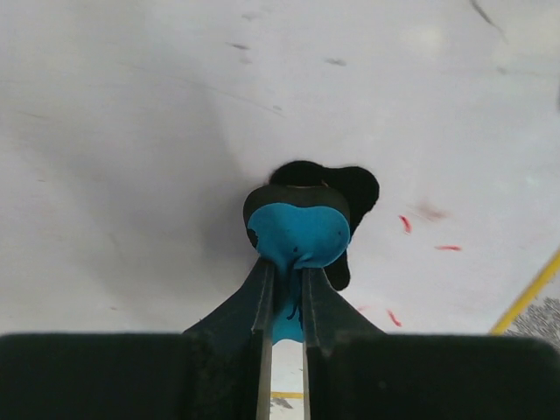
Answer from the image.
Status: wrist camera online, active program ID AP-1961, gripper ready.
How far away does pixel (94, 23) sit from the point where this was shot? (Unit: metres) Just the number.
0.11
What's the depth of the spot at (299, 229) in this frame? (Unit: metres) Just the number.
0.12
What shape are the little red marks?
short, thin streaks
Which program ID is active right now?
The active program ID is AP-1961.
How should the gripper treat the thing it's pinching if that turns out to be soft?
squeeze gently and lift slowly
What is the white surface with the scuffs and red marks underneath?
the blue and black object
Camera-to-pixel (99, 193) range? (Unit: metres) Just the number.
0.15
